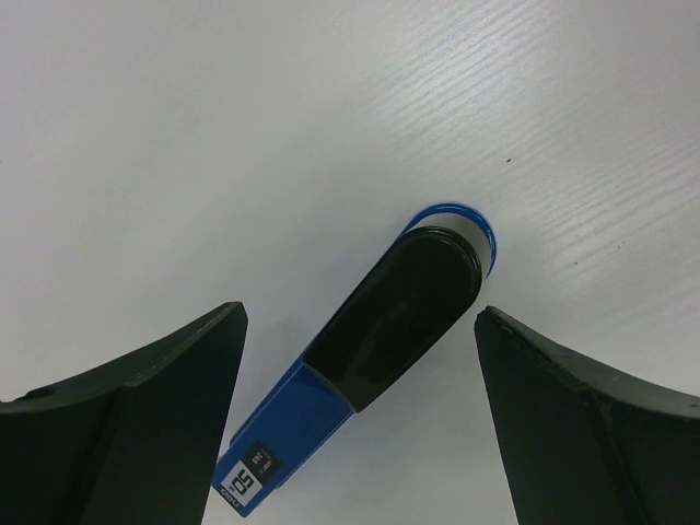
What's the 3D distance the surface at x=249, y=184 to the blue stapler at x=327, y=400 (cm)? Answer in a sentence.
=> The surface at x=249, y=184 and the blue stapler at x=327, y=400 are 10.0cm apart.
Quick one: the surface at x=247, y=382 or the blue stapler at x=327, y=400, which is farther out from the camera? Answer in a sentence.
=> Of the blue stapler at x=327, y=400 and the surface at x=247, y=382, the camera is farther from the surface at x=247, y=382.
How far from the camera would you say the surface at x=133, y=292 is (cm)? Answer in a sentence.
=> The surface at x=133, y=292 is at a depth of 20.7cm.
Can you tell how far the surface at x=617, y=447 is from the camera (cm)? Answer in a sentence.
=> From the lens, the surface at x=617, y=447 is about 6.7cm away.
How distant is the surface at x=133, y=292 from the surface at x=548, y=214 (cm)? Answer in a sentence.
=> distance from the surface at x=548, y=214 to the surface at x=133, y=292 is roughly 19.0cm
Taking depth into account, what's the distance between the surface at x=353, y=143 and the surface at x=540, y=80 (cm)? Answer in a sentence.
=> In the real scene, the surface at x=353, y=143 and the surface at x=540, y=80 are separated by 7.4cm, point to point.
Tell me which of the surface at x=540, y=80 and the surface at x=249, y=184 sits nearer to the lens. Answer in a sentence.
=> Of the surface at x=540, y=80 and the surface at x=249, y=184, the camera is closer to the surface at x=540, y=80.
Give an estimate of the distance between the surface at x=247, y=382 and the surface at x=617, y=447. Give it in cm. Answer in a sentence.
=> The surface at x=247, y=382 and the surface at x=617, y=447 sit about 16.2cm from each other.
